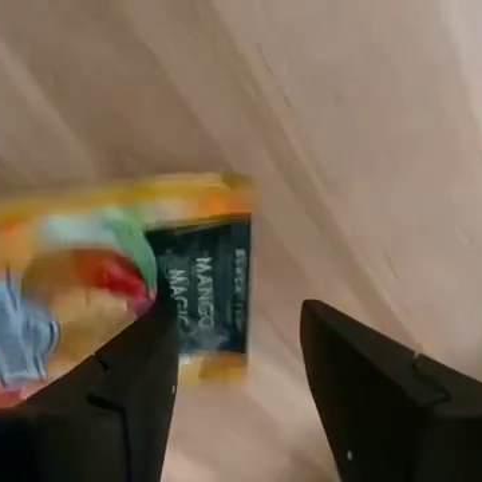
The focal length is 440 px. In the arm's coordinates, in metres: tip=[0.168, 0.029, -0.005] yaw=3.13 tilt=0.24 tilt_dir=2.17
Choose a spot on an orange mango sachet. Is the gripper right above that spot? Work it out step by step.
Orange mango sachet: at (71, 287)
Where the gripper would land: (244, 303)
Offset right in the image ≈ -0.042 m
Offset up in the image ≈ 0.011 m
Image right, in the arm's axes = (cos(yaw), sin(yaw)) = (cos(3.13), sin(3.13)) = (-1.000, 0.012)
Image up, in the arm's axes = (-sin(yaw), cos(yaw)) = (-0.012, -1.000)
Move = offset right × image right + offset up × image up = -0.042 × (-1.000, 0.012) + 0.011 × (-0.012, -1.000) = (0.042, -0.012) m
Goal = tip + move = (0.168, 0.029) + (0.042, -0.012) = (0.210, 0.017) m
Distance to move = √(0.042² + (-0.012)²) = 0.044 m
Lined up (within 0.02 m)? 0.044 ≥ 0.02, so no
